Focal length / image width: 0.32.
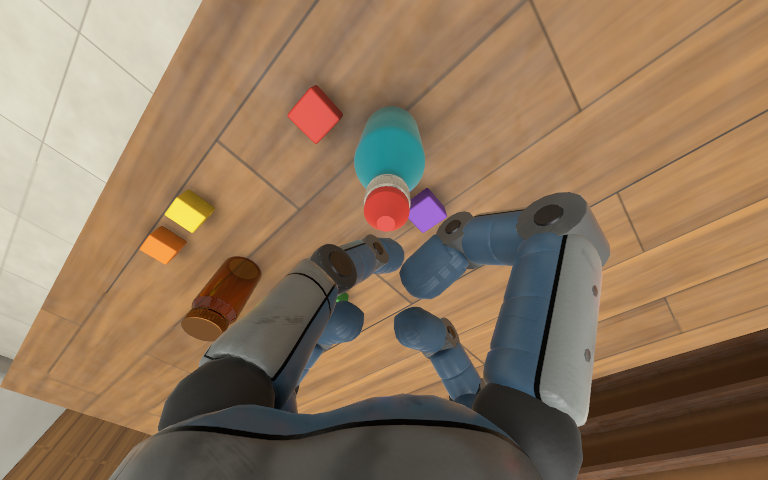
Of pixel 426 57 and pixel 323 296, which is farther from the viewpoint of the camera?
pixel 426 57

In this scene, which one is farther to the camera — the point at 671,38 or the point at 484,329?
the point at 484,329

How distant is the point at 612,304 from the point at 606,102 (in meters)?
0.386

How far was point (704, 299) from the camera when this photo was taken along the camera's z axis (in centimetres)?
49.8

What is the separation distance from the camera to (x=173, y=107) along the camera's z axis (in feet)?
1.119

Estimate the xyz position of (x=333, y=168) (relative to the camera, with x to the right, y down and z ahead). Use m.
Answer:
(-0.071, -0.100, 0.380)

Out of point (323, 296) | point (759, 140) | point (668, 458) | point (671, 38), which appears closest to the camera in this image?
point (323, 296)

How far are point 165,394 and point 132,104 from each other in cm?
115.4

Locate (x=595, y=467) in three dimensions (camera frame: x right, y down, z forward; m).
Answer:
(0.986, 1.061, 1.263)

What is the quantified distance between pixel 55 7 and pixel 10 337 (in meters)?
2.780

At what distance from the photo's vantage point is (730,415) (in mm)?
1192

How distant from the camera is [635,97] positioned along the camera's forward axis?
315 millimetres

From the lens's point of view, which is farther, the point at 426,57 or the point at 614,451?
the point at 614,451

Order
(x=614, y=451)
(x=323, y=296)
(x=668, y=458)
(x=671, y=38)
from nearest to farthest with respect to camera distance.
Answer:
(x=323, y=296)
(x=671, y=38)
(x=668, y=458)
(x=614, y=451)

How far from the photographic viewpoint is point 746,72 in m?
0.297

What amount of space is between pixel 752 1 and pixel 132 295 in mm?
983

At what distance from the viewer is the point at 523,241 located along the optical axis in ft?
0.203

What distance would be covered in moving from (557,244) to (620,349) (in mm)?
766

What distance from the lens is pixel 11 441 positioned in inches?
87.23

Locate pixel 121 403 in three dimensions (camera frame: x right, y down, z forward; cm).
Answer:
(-83.3, 51.9, 85.9)

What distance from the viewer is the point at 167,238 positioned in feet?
1.450

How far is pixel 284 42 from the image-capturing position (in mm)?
298

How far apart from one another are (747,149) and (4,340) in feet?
13.699
